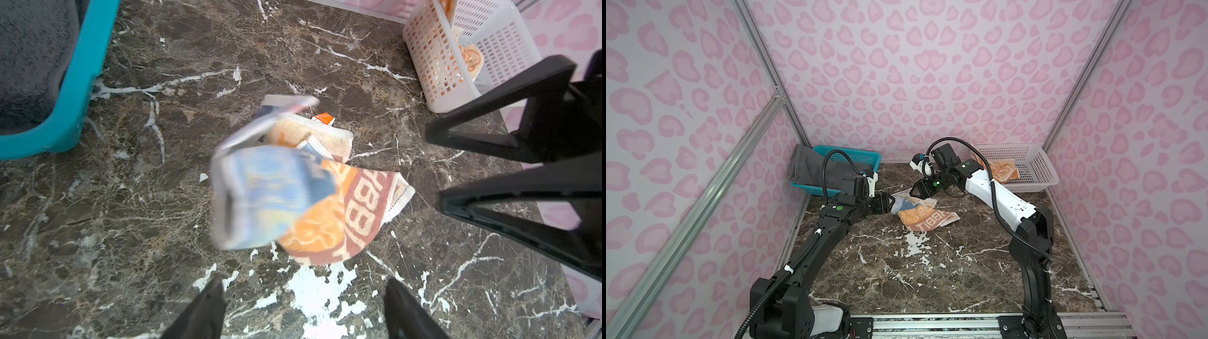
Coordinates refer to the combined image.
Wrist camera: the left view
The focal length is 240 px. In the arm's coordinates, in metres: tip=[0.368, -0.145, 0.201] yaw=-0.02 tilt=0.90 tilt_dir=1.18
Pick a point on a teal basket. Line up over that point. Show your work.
Teal basket: pixel (84, 68)
Going straight down, the gripper lands at: (227, 267)
Error right in the picture ~ -0.123 m
Error up in the picture ~ 0.126 m
Picture right, in the arm's axes = (cos(yaw), sin(yaw)) = (cos(-0.02), sin(-0.02)) = (1.000, -0.020)
Picture up, in the arm's axes = (-sin(yaw), cos(yaw)) = (0.020, 1.000)
Move = error right * picture right + error up * picture up = -0.123 * (1.000, -0.020) + 0.126 * (0.020, 1.000) = (-0.120, 0.128) m
New position = tip + move = (0.368, -0.145) + (-0.120, 0.128) = (0.248, -0.017) m
Length of the move = sqrt((-0.120)**2 + 0.128**2) = 0.175 m
Lined up to begin with (within 0.02 m)? 0.175 >= 0.02, so no
